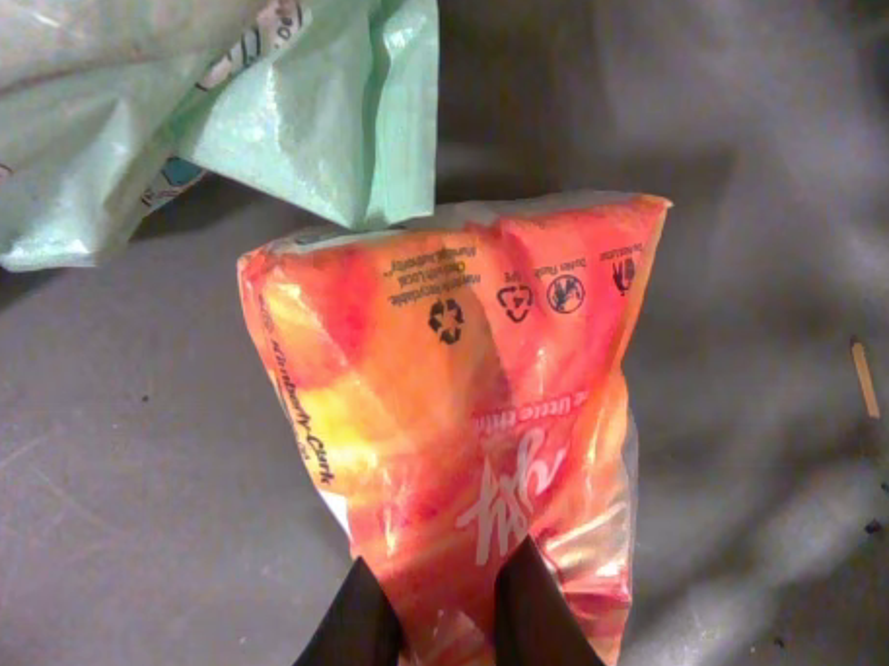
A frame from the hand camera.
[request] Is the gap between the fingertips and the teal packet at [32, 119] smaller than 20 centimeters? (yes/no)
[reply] yes
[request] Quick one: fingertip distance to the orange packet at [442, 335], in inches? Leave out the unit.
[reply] 1.7
